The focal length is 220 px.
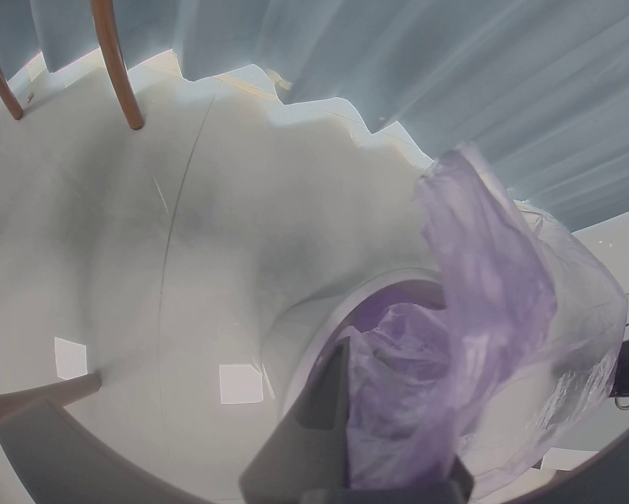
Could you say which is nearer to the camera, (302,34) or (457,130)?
(302,34)

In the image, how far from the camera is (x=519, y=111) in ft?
1.202

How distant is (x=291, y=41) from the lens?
297mm

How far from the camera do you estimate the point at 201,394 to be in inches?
11.90

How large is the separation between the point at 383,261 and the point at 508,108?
460 millimetres

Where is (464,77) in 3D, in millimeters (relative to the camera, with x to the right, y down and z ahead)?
(325, -390, 341)

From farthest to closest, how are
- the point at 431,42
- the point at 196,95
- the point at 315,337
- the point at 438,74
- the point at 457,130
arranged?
1. the point at 457,130
2. the point at 196,95
3. the point at 438,74
4. the point at 431,42
5. the point at 315,337

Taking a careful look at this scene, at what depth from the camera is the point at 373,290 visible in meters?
0.154

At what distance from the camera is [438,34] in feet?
0.800

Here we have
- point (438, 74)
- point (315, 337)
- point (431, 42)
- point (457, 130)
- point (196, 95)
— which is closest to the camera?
point (315, 337)

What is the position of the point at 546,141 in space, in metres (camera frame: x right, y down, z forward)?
(0.730, -0.337, 0.425)

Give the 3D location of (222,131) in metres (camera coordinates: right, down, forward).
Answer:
(-0.187, -0.228, 0.394)

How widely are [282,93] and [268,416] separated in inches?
22.86

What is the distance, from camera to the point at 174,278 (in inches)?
12.75

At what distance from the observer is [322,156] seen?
466 mm

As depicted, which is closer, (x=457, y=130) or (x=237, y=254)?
(x=237, y=254)

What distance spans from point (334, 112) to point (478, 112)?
0.362 metres

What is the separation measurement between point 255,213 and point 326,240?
0.139m

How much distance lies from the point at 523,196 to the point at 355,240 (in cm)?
89.4

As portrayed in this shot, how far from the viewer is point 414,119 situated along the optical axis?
0.505 metres

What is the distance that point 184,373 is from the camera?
0.301 meters

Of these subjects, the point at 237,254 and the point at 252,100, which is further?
the point at 252,100

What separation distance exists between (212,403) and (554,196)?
1.382m
